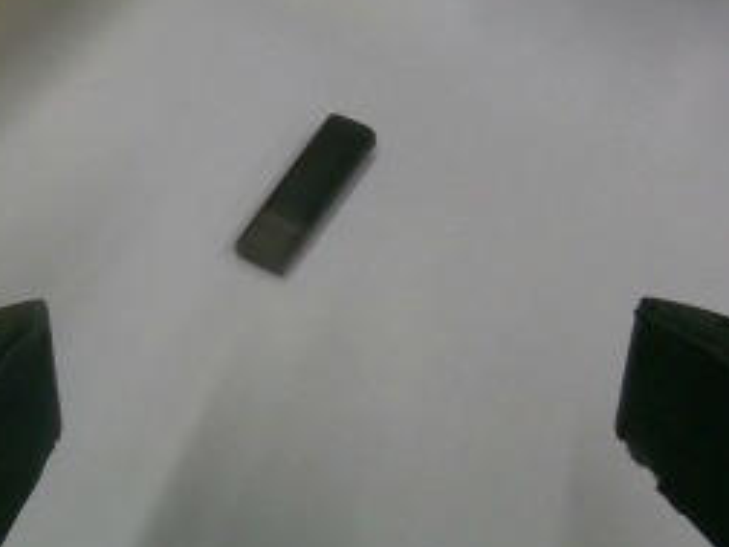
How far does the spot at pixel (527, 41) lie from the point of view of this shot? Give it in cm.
approx. 26.8 cm
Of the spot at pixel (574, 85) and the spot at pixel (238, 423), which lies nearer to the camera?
the spot at pixel (238, 423)
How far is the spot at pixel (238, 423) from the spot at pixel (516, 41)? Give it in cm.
approx. 19.6 cm
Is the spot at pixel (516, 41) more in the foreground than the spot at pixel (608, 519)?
nope
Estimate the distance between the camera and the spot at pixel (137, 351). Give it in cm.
approx. 15.9 cm
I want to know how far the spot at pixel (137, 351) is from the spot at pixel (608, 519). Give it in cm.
approx. 12.4 cm
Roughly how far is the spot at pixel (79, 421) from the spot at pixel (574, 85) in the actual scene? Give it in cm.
approx. 21.5 cm
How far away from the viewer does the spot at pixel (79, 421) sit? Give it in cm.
approx. 14.6 cm
